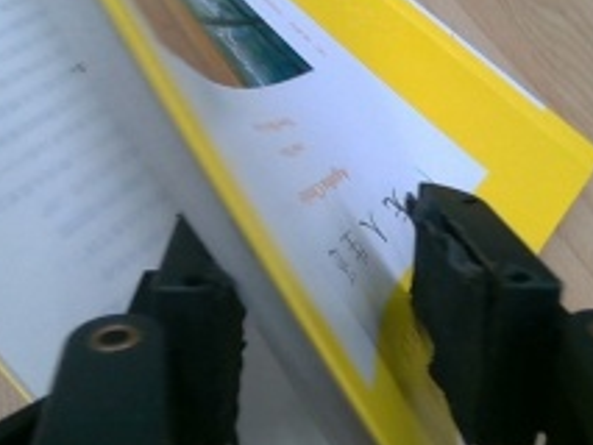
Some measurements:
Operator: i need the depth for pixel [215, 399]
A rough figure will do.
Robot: 0.07 metres
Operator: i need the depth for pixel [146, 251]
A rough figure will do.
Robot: 0.12 metres
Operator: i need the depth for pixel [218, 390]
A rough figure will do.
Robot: 0.07 metres
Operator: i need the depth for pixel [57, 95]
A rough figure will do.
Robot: 0.14 metres
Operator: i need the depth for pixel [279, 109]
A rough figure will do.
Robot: 0.16 metres
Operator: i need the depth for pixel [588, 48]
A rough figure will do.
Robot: 0.21 metres
